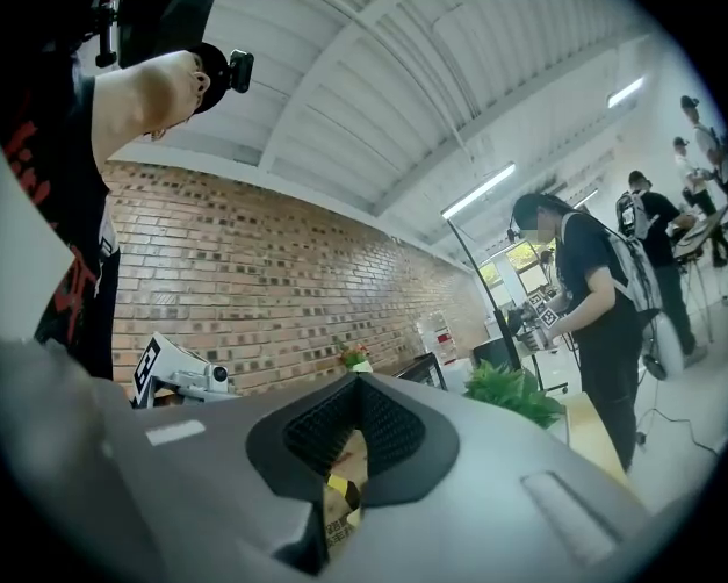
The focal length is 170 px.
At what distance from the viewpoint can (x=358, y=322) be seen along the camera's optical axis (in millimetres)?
1210

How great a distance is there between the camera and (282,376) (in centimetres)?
73.1

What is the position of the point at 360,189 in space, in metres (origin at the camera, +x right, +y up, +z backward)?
(-0.042, 1.256, -1.984)

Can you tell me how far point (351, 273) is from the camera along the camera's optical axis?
4.537 feet

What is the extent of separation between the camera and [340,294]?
1.213 m

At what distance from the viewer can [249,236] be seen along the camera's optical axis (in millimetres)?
907

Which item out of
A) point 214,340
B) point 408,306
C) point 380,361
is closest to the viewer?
point 214,340

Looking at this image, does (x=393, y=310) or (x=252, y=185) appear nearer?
(x=252, y=185)

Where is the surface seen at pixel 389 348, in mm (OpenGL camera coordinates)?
(196, -441, -1300)

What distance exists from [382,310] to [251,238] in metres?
1.091

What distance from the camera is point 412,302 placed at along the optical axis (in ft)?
6.084

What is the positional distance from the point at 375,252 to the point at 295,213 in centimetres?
87.1

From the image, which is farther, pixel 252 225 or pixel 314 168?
pixel 314 168

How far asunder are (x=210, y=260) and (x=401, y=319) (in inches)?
57.56

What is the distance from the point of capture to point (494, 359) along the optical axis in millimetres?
2306

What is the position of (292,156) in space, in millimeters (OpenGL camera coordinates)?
(-685, 1289, -1351)

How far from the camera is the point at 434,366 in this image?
2.764ft

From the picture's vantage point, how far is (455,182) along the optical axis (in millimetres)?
2202

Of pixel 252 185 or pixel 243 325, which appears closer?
pixel 243 325

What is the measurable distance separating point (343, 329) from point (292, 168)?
1.629 m

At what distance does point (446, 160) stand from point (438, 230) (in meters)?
1.882

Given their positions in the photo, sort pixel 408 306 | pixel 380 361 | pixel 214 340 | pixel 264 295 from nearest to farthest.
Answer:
pixel 214 340, pixel 264 295, pixel 380 361, pixel 408 306

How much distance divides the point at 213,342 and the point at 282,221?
897 mm
